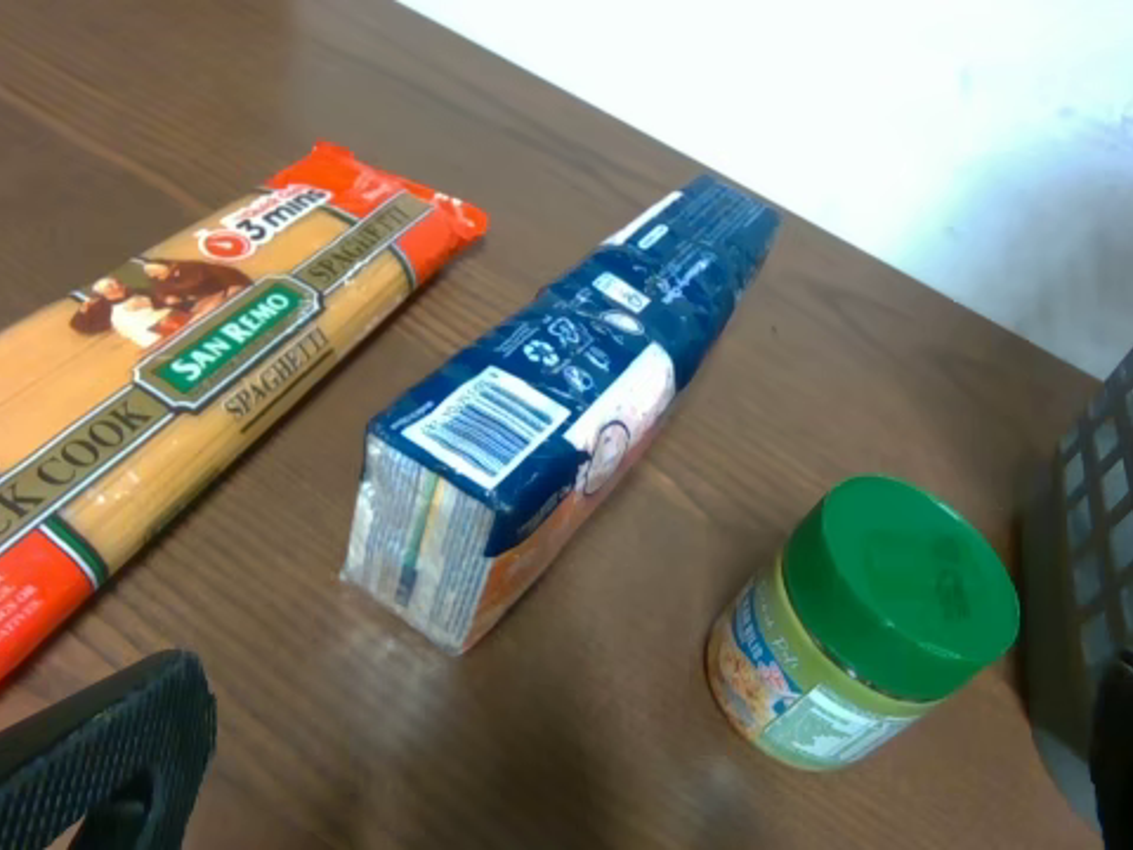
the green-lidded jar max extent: 0.099m.
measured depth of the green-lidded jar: 0.215m.
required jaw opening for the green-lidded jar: 0.059m.
